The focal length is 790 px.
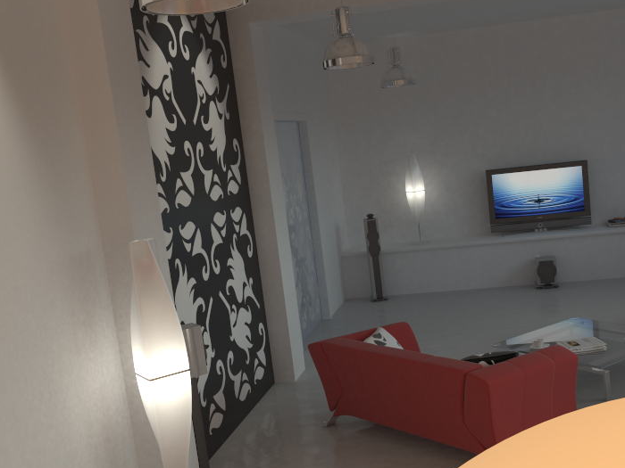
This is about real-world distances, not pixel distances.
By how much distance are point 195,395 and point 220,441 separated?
985 mm

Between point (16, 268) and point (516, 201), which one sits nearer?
point (16, 268)

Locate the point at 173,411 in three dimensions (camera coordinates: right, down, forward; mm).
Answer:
(-744, 956, 4293)

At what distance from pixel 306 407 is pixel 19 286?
11.1ft

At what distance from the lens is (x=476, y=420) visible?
4744 mm

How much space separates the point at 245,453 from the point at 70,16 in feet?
10.6

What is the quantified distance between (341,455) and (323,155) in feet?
18.3

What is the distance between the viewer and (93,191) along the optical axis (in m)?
4.56

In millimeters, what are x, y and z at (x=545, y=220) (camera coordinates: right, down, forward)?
(3197, -185, 10662)

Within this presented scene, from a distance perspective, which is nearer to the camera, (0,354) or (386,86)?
(0,354)

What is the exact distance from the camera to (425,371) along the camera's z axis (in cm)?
497

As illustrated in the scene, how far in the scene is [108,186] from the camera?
453cm

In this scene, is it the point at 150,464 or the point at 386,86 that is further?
the point at 386,86

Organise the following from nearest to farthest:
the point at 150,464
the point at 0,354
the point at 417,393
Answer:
the point at 0,354
the point at 150,464
the point at 417,393

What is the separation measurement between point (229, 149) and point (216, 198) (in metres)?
0.62

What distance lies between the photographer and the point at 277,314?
24.2ft

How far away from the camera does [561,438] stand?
3.82 feet

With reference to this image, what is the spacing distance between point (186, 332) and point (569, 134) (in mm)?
7308

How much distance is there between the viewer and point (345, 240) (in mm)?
11403

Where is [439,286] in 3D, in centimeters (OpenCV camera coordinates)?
(174, 72, 1073)

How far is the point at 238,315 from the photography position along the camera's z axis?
6695 millimetres

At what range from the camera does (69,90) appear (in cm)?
442

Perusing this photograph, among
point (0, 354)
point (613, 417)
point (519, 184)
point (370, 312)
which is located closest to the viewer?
point (613, 417)
